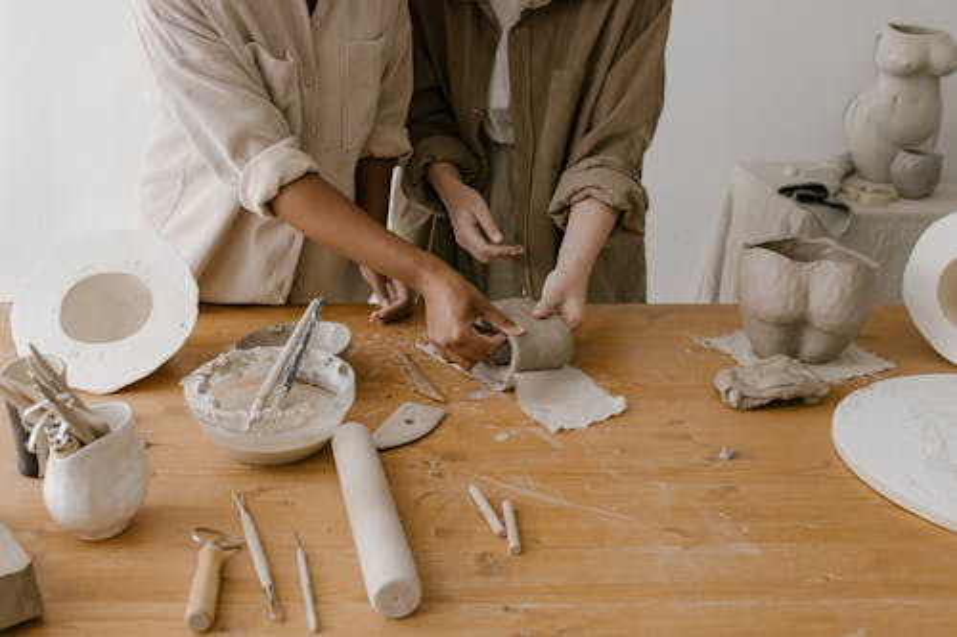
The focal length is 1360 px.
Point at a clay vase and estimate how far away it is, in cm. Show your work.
Pixel: (804, 297)
Endpoints: (739, 299), (875, 295)
Apparent span = √((875 − 739)² + (299 − 295)²) = 136 px
True span ≈ 18.6 cm
Distance = focal length × true span / apparent span = 1360 × 18.6 / 136 = 186.0 cm
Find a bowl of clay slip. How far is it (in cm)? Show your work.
Pixel: (278, 417)
Endpoints: (188, 404), (351, 402)
Apparent span = √((351 − 188)² + (404 − 402)²) = 163 px
True span ≈ 20.2 cm
Distance = focal length × true span / apparent span = 1360 × 20.2 / 163 = 168.5 cm
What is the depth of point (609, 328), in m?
2.049
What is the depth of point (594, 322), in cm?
206.9
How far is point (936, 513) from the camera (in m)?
1.578
